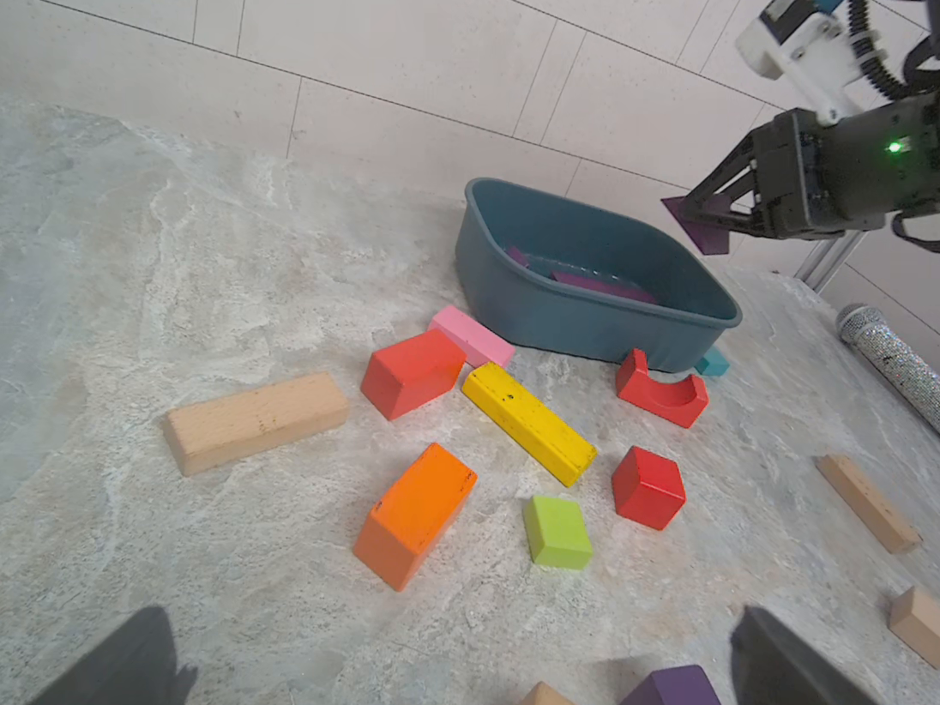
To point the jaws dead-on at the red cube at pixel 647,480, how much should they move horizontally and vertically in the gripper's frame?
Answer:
right by 12 cm, down by 17 cm
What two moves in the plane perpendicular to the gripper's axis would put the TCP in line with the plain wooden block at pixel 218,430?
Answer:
left by 12 cm, down by 10 cm
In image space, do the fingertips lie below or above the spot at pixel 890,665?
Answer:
above
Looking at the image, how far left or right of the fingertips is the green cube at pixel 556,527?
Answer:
right by 5 cm
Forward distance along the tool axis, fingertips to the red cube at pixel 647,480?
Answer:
20 cm
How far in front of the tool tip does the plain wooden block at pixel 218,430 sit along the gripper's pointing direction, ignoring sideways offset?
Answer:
16 cm
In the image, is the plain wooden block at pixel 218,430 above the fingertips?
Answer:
yes
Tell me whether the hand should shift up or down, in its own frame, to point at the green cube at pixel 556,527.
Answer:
down
